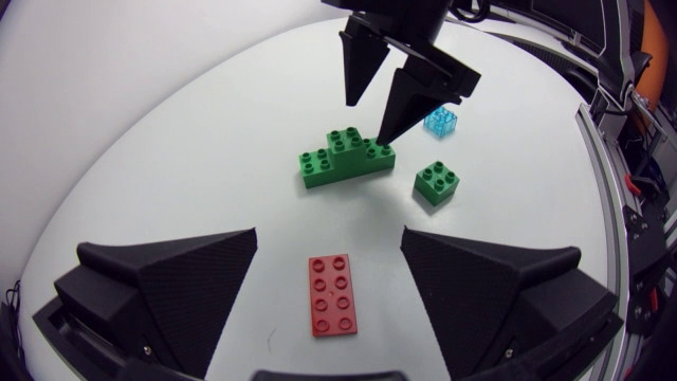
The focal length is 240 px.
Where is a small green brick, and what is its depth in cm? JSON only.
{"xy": [436, 183], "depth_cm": 20.0}
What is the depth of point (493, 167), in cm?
23.1
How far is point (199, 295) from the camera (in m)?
0.06
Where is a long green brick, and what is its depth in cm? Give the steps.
Location: (353, 158)
Endpoints: (340, 131), (351, 177)
Apparent span = √((351 - 340)² + (177 - 131)²) = 47 px
Physical span ≈ 4.7 cm
Depth = focal length × physical span / apparent span = 240 × 4.7 / 47 = 24.0 cm
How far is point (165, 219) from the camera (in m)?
0.23
